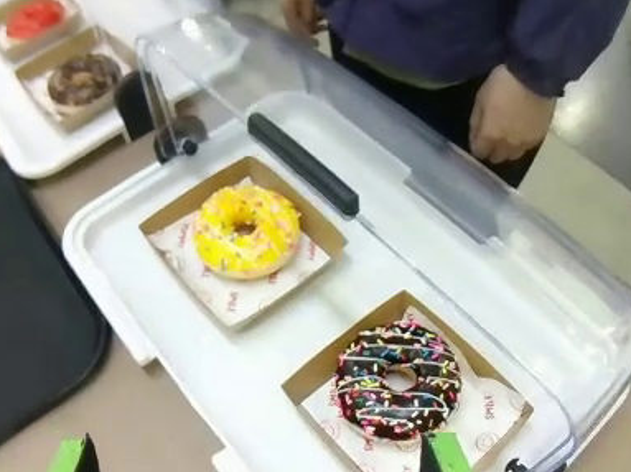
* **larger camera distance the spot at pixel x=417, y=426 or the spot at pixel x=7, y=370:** The spot at pixel x=7, y=370.
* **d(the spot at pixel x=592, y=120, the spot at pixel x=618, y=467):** 1635 millimeters.
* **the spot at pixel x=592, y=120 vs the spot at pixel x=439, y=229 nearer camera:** The spot at pixel x=439, y=229.
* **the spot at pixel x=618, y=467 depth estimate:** 409 millimeters.
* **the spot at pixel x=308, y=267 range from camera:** 520 millimeters.
